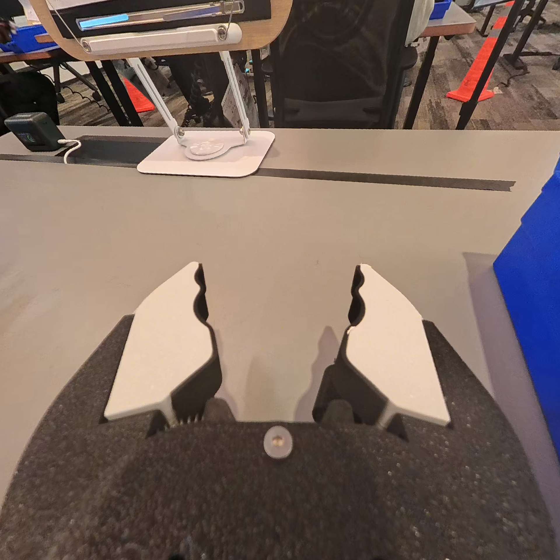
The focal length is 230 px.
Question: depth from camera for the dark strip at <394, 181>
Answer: 32.9 cm

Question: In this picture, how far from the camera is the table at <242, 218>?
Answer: 31.0 cm

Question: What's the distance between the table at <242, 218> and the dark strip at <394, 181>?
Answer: 21.8 cm

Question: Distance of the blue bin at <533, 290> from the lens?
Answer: 17.1 cm

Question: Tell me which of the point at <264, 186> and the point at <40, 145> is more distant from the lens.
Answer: The point at <40, 145>

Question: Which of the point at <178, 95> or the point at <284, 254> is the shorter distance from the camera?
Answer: The point at <284, 254>

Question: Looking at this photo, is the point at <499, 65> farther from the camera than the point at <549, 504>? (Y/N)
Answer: Y

